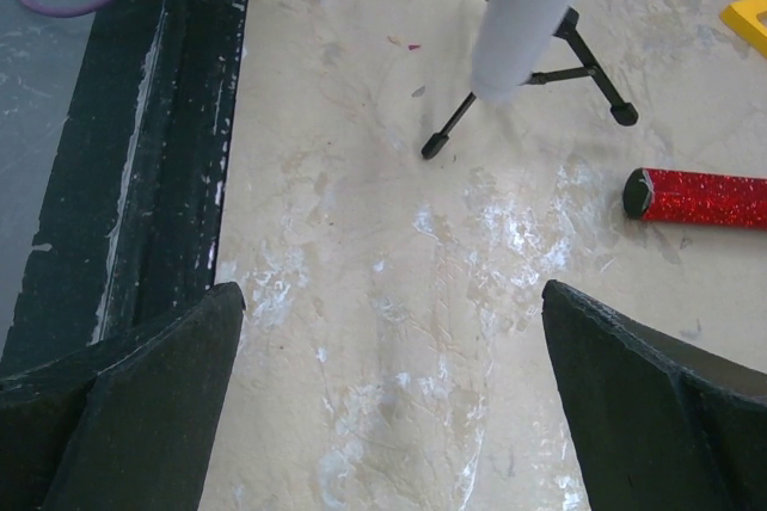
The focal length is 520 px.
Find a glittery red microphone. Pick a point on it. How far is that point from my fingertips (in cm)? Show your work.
Where the fingertips would meet: at (388, 323), depth ≈ 14.8 cm
Glittery red microphone: at (666, 195), depth ≈ 36.8 cm
Ahead = object depth − fingertip depth = 36.8 − 14.8 = 22.0 cm
Right of the fingertips ≈ 19.5 cm
Down from the fingertips ≈ -5.2 cm
Straight-line distance = √(ahead² + right² + down²) = √(22.0² + 19.5² + (-5.2)²) = 29.9 cm
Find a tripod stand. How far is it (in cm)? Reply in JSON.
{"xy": [623, 111], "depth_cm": 39.6}
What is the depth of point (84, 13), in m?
0.38
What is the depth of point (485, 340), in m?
0.35
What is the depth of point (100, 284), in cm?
32.0
